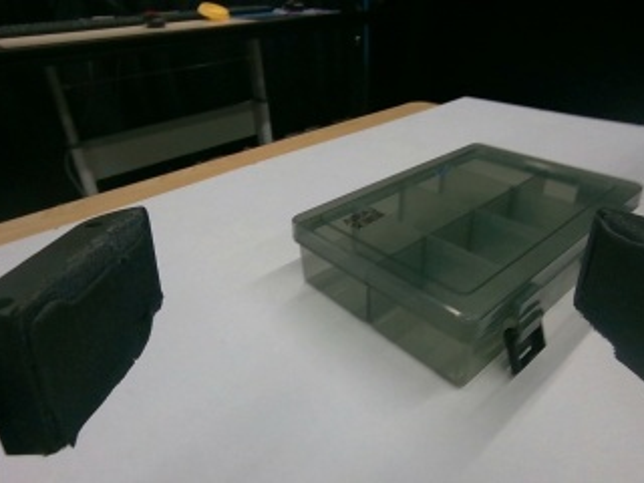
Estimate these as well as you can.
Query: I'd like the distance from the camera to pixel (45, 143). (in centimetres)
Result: It's 170.5 cm away.
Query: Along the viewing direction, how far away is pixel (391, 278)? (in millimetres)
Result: Close to 213 mm.
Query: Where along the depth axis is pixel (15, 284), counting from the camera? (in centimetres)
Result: 6.2 cm.
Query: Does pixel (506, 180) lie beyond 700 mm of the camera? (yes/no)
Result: no
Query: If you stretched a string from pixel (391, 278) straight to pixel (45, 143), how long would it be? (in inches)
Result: approx 74.6 in
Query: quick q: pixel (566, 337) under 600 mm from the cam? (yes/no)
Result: yes
